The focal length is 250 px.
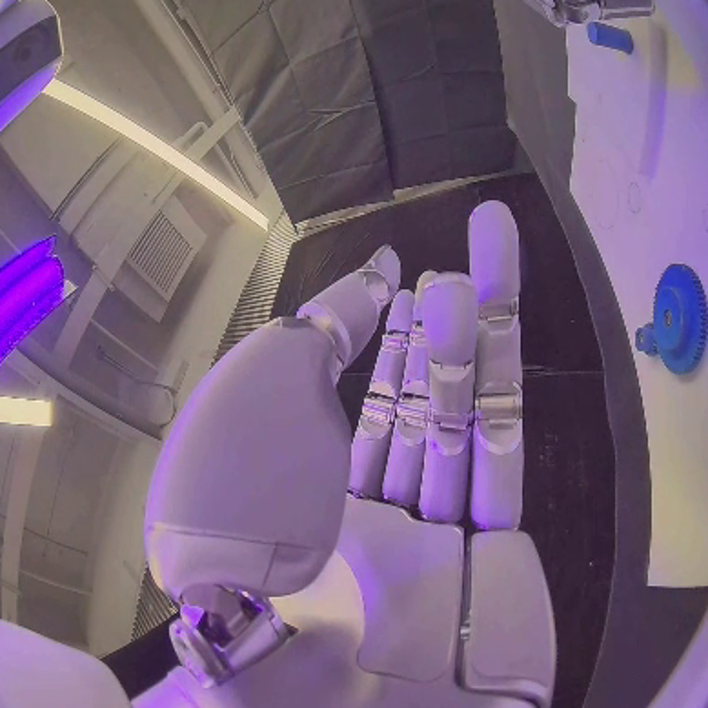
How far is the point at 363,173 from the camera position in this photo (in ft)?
4.069

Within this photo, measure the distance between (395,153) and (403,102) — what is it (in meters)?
0.233

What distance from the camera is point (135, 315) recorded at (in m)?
1.289

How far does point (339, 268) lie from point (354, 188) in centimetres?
43.0

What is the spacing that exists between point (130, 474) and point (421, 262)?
1.994 metres

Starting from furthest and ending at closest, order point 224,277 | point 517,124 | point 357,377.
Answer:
point 224,277, point 357,377, point 517,124

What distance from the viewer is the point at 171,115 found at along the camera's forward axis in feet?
4.940

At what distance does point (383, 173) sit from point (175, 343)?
1.693 meters

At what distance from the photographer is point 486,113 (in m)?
0.923

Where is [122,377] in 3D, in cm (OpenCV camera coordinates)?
(-155.0, 12.7, 120.3)

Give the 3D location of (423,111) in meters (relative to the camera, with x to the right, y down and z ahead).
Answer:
(0.359, -0.952, 0.979)

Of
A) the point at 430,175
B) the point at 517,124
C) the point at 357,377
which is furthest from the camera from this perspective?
the point at 430,175

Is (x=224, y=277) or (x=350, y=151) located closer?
(x=350, y=151)

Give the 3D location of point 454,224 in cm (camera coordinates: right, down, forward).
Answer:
(49.0, -49.8, 108.7)

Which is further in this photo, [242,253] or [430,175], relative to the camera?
[242,253]

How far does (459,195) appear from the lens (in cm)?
116.4

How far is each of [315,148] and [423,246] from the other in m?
0.708

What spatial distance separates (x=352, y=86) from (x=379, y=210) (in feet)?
1.885

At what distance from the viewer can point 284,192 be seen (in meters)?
1.333

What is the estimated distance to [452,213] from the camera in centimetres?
112.1

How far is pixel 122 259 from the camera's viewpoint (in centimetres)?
112.5

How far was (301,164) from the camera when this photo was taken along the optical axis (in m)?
1.211

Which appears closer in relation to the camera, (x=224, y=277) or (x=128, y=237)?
(x=128, y=237)
